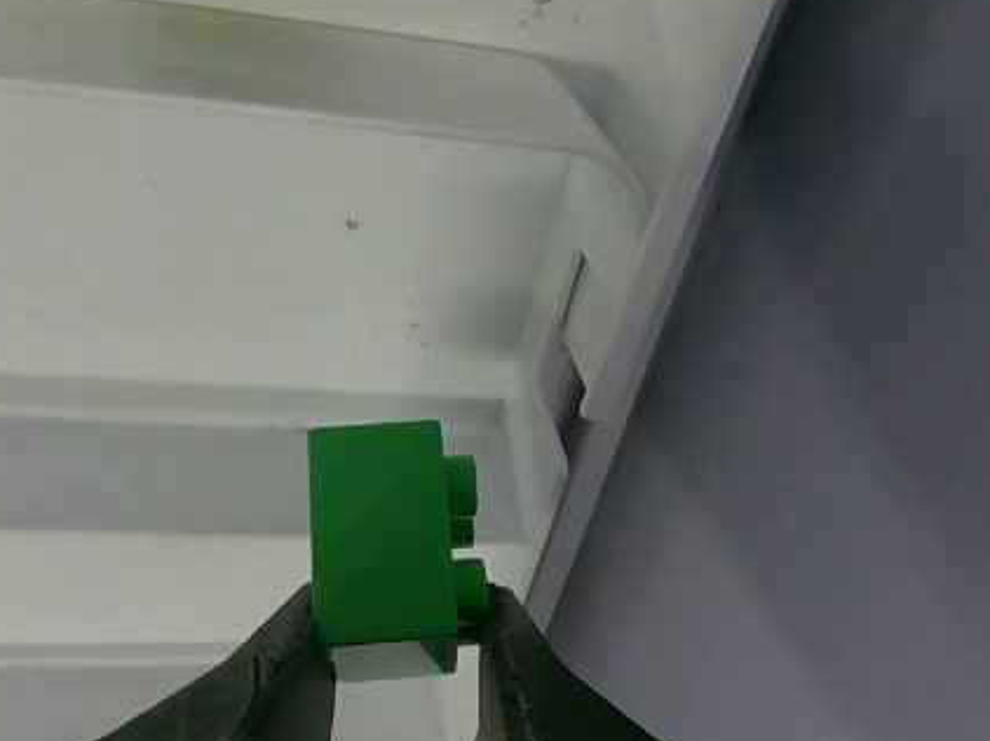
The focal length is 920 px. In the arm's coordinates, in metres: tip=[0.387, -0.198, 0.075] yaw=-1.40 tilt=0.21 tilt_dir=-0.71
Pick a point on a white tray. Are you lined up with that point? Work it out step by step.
White tray: at (22, 261)
Where the gripper would land: (405, 602)
Gap right in the picture ≈ -0.058 m
Gap up in the picture ≈ 0.037 m
Picture right, in the arm's axes = (cos(yaw), sin(yaw)) = (cos(-1.40), sin(-1.40)) = (0.170, -0.985)
Picture up, in the arm's axes = (-sin(yaw), cos(yaw)) = (0.985, 0.170)
Move = gap right × picture right + gap up × picture up = -0.058 × (0.170, -0.985) + 0.037 × (0.985, 0.170) = (0.027, 0.063) m
Goal = tip + move = (0.387, -0.198) + (0.027, 0.063) = (0.414, -0.135) m
Length of the move = √(0.027² + 0.063²) = 0.069 m
Lined up (within 0.02 m)? 0.069 ≥ 0.02, so no
